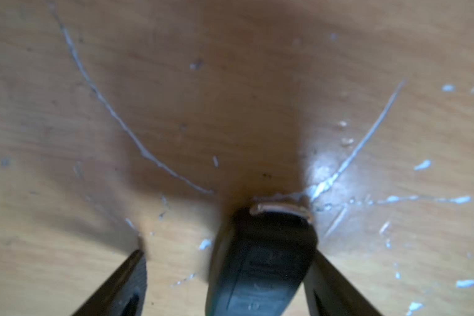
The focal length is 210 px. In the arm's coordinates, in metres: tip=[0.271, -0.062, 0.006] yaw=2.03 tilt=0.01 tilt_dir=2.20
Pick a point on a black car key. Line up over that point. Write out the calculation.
Black car key: at (266, 242)
Where the gripper would land: (221, 258)
Error right in the image ≈ 0.015 m
Error up in the image ≈ 0.028 m
Image right, in the arm's axes = (cos(yaw), sin(yaw)) = (cos(2.03), sin(2.03)) = (-0.443, 0.896)
Image up, in the arm's axes = (-sin(yaw), cos(yaw)) = (-0.896, -0.443)
Move = error right × image right + error up × image up = 0.015 × (-0.443, 0.896) + 0.028 × (-0.896, -0.443) = (-0.032, 0.001) m
Target = tip + move = (0.271, -0.062) + (-0.032, 0.001) = (0.239, -0.061) m
Length of the move = √((-0.032)² + 0.001²) = 0.032 m
Already lined up (within 0.02 m)? 0.032 ≥ 0.02, so no
